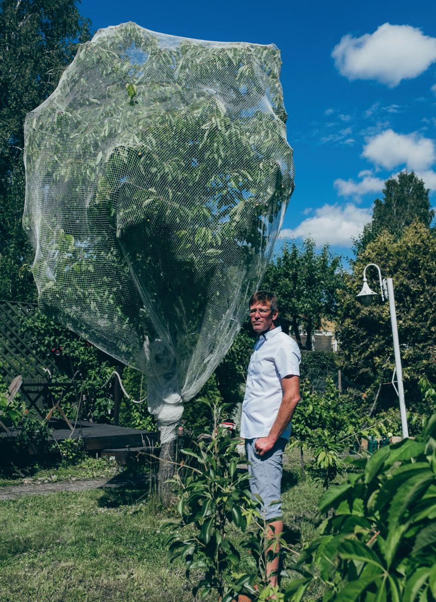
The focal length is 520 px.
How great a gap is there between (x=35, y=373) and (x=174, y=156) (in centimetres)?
629

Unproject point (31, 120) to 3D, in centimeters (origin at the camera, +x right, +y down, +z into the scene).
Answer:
(-161, -156, 445)

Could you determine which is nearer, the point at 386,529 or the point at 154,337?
the point at 386,529

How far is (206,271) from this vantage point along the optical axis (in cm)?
421

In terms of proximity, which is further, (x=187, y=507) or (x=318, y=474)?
(x=318, y=474)

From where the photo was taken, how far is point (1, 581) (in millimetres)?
3221

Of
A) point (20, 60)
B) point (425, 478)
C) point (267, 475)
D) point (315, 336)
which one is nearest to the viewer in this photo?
point (425, 478)

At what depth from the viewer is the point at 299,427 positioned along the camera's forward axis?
5.45m

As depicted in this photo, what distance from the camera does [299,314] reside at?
2756cm

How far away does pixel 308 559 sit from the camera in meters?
1.24

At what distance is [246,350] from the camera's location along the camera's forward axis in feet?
30.4

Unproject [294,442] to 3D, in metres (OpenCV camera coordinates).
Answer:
(0.75, 1.40, 5.10)

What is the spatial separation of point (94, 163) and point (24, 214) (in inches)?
42.0

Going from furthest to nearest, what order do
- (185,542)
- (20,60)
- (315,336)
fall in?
(315,336), (20,60), (185,542)

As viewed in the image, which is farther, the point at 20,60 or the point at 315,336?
the point at 315,336

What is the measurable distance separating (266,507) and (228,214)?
2207 mm

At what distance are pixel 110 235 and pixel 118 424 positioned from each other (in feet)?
19.0

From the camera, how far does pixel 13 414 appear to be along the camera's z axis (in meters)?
4.61

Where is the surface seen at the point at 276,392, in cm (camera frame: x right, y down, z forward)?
(36, 56, 317)

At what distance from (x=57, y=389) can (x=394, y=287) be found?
12.7 meters

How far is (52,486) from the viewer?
21.1 ft

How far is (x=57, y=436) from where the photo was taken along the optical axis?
25.3ft

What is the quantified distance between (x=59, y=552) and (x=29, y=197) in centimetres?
290
